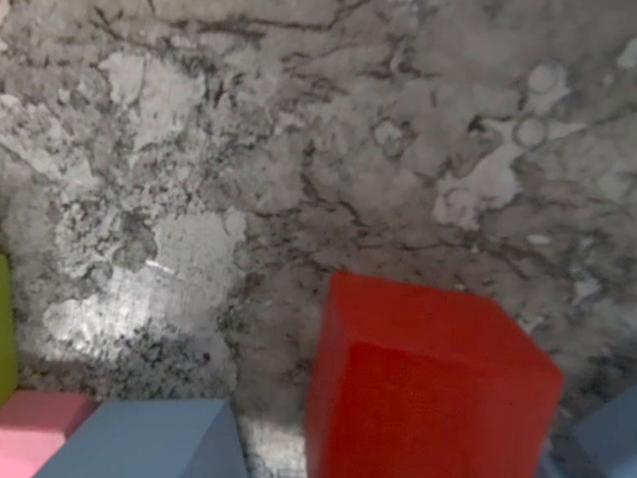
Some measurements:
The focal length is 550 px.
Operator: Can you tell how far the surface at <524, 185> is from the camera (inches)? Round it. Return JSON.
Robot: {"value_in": 4}
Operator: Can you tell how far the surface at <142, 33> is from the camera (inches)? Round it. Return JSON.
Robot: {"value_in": 4}
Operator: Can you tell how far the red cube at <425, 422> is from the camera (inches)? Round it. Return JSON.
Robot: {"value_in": 3}
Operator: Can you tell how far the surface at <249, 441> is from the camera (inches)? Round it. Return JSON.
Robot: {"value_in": 5}
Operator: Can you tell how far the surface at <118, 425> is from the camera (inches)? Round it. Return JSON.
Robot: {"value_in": 4}
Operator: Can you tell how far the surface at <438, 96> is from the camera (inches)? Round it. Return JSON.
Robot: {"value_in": 4}
